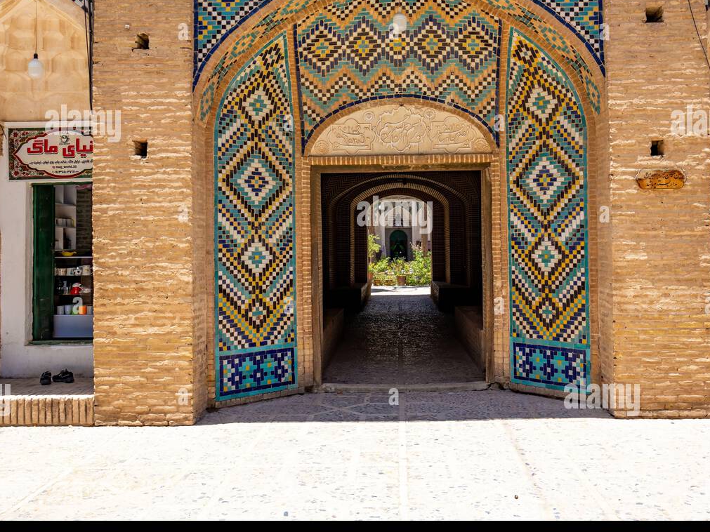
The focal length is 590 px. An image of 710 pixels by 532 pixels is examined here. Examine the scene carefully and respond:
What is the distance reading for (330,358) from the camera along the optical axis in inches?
259

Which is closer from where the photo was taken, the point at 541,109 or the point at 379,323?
the point at 541,109

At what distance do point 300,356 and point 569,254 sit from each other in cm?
238

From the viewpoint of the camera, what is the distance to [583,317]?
450cm

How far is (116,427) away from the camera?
430cm

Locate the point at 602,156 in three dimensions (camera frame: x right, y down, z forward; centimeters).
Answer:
(181, -80, 419)

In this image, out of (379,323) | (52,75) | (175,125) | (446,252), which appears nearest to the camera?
(175,125)

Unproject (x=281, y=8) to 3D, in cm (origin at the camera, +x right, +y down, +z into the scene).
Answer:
(-54, -189, 434)

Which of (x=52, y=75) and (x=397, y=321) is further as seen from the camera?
(x=397, y=321)

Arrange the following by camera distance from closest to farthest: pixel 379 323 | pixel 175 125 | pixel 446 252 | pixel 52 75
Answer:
pixel 175 125 → pixel 52 75 → pixel 379 323 → pixel 446 252

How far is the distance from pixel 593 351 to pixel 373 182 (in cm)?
708

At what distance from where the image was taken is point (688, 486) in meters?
2.92

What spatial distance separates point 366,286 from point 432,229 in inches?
83.2

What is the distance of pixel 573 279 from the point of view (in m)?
4.55

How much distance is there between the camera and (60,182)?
5302mm

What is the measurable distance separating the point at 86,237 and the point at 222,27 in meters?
2.48

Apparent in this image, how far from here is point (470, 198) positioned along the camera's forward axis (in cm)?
1038

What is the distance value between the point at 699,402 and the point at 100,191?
4.46 meters

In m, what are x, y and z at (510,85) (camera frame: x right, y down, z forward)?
(1.33, -1.53, 4.91)

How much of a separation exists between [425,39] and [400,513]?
376 centimetres

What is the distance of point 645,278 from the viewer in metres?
4.01
